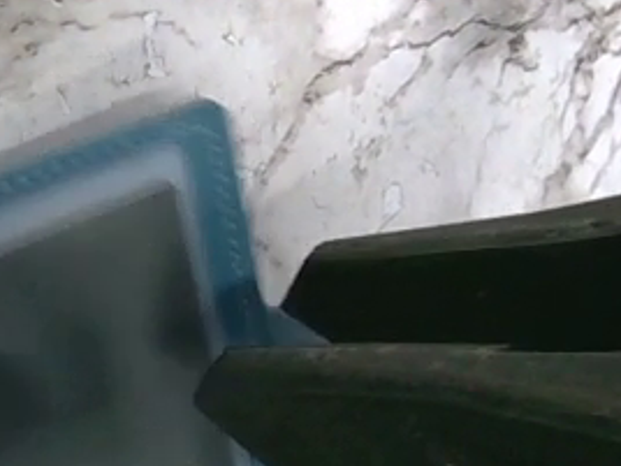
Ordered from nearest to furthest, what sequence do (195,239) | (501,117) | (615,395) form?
(615,395), (195,239), (501,117)

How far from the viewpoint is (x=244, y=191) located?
0.679 feet

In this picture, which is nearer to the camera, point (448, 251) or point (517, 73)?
point (448, 251)

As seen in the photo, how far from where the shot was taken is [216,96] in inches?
7.76

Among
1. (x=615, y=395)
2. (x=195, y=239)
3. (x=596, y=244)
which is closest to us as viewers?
(x=615, y=395)

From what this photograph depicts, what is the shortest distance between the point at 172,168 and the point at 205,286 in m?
0.022

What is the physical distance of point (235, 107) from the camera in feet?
0.661

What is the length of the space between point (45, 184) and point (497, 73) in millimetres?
133

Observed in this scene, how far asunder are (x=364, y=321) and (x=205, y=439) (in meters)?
0.038

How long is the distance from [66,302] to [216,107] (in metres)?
0.050

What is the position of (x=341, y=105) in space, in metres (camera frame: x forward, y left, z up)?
(0.224, -0.005, 0.026)

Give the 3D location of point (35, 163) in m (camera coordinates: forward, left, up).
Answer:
(0.166, 0.046, 0.012)

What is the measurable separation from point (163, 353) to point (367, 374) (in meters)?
0.053

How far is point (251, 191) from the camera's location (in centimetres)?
20.9

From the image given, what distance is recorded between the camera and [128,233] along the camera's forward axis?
0.566ft

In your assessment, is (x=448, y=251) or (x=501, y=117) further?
(x=501, y=117)

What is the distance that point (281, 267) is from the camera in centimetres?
22.0

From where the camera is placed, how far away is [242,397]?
0.150 meters

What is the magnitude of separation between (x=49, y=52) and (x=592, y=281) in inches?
3.67

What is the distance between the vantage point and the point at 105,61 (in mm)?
177

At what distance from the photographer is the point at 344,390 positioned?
0.457 feet

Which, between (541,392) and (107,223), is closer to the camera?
(541,392)

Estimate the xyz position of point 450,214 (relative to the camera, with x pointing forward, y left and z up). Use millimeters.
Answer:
(261, -33, 4)
